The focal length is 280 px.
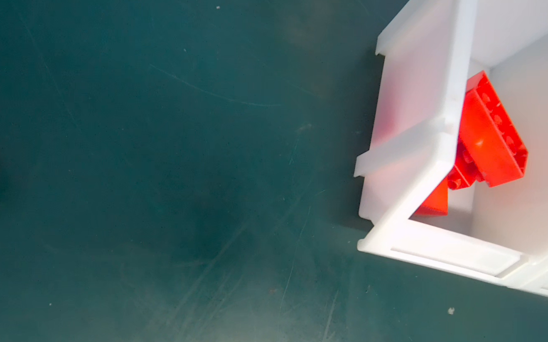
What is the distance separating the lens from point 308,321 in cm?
17.6

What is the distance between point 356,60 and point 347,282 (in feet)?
0.50

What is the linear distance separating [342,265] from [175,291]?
0.11m

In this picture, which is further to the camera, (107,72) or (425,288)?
(425,288)

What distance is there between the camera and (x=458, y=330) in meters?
0.20

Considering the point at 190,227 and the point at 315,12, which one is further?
the point at 315,12

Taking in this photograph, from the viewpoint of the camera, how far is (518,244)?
185 millimetres

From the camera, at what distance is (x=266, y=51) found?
207mm

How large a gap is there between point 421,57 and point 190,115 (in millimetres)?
141

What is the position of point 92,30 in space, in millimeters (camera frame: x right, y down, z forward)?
(-108, -76, 180)

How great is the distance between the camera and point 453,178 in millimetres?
212

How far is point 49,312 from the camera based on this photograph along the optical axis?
0.466 feet

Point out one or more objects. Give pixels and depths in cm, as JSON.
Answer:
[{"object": "containers", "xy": [415, 91], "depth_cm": 16.9}]

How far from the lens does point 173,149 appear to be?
0.583 feet

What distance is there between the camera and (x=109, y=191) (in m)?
0.16

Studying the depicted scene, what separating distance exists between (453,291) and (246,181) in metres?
0.18

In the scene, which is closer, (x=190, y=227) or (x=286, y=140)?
(x=190, y=227)

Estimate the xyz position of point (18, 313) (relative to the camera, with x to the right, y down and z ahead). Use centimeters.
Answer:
(-13.9, 7.2, 13.8)
